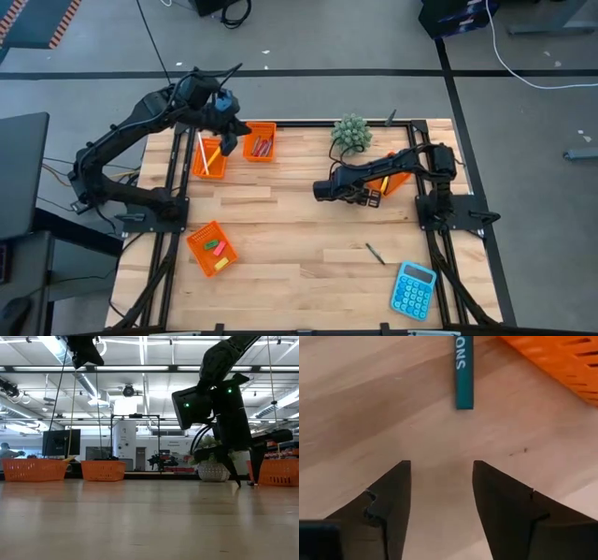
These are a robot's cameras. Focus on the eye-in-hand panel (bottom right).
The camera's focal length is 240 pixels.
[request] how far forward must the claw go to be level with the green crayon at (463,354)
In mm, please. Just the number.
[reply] 21
